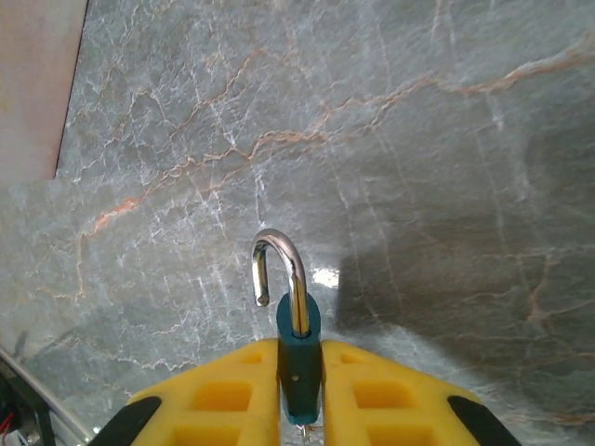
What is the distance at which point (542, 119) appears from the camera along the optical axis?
0.242 feet

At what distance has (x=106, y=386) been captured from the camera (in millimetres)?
245

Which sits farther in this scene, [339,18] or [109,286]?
[109,286]

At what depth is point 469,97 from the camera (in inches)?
3.18

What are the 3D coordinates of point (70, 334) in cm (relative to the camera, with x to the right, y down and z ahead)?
(-17.2, 8.6, 26.8)

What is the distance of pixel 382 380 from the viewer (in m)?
0.071

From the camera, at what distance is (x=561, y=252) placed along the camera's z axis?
76mm

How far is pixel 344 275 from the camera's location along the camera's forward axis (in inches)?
4.35

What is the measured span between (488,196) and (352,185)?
3.5 cm

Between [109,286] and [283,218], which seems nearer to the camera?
[283,218]

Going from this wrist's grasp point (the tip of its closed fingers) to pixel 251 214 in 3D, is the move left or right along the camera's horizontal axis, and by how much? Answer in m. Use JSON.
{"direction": "left", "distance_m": 0.018}

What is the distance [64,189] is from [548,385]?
25.2 cm

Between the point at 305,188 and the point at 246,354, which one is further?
the point at 305,188

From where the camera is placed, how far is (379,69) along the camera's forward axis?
92 mm

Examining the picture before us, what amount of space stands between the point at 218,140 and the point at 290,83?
3.7 centimetres

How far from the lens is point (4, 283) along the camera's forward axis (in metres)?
0.350

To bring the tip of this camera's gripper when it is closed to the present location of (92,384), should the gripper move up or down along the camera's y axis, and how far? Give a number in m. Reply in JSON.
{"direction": "down", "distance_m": 0.084}

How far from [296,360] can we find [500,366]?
5.0 centimetres

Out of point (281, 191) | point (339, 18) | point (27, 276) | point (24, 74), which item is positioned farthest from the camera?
point (27, 276)

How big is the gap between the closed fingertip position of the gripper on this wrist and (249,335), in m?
0.055

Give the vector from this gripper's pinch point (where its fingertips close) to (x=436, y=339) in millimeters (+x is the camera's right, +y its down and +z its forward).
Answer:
(36, -3, 3)

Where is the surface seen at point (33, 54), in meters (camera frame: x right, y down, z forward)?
(-0.127, -0.078, 0.170)

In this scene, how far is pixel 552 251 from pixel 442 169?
29mm

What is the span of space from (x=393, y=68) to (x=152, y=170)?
4.51 inches

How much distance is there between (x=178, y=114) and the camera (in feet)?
0.466

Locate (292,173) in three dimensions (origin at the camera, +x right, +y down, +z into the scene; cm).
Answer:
(-0.3, -1.5, 11.5)

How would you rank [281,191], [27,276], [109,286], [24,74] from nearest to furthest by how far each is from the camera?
[281,191] → [24,74] → [109,286] → [27,276]
